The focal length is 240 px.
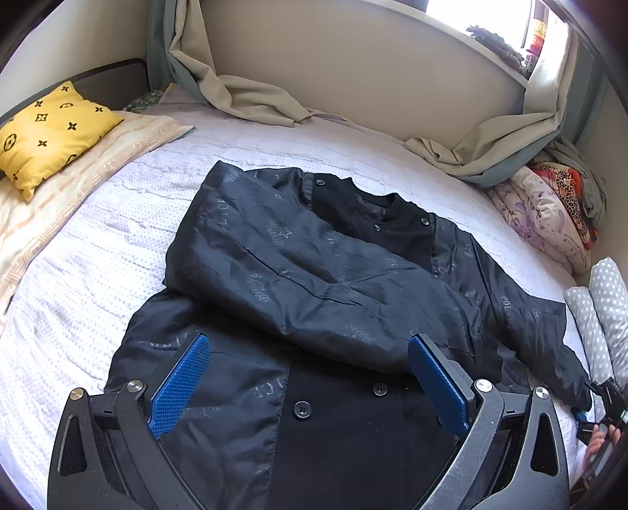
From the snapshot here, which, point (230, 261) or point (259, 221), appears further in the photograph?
point (259, 221)

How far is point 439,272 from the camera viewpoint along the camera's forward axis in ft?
1.014

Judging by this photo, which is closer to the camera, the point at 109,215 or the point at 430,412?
the point at 430,412

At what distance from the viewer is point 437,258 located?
0.325 metres

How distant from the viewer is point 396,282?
250 mm

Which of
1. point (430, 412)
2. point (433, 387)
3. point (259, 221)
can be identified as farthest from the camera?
point (259, 221)

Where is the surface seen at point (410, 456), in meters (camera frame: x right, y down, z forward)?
(0.088, 0.162, 0.142)

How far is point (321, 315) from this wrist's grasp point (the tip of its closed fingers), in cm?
7.3

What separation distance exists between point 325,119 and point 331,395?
821 millimetres

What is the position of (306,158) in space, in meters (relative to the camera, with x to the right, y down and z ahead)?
(0.000, -0.230, 0.482)

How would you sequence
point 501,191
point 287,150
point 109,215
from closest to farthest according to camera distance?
point 109,215
point 287,150
point 501,191

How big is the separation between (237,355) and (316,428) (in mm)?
84

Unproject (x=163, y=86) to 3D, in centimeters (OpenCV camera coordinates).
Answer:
(-58.7, -73.5, 64.3)

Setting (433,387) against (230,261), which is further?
(230,261)

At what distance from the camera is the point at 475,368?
19.8 centimetres

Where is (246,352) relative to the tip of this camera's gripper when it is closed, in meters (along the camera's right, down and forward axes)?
(-0.048, 0.035, 0.051)

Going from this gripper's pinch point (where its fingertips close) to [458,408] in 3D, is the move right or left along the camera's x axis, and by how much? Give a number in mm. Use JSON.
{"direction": "right", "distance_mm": 53}

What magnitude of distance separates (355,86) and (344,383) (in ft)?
2.856

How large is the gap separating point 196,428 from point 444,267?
0.354m

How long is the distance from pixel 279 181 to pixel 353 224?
0.127 meters

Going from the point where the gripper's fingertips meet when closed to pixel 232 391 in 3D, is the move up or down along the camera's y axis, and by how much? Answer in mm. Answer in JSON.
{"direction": "down", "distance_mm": 58}

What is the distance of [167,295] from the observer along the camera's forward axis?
0.196 m

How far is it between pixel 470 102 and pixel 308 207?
2.777ft

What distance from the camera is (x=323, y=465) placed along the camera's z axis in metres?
0.132

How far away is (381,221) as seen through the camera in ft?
1.235

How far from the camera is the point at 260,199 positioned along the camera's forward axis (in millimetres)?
263

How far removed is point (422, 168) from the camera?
0.626 m
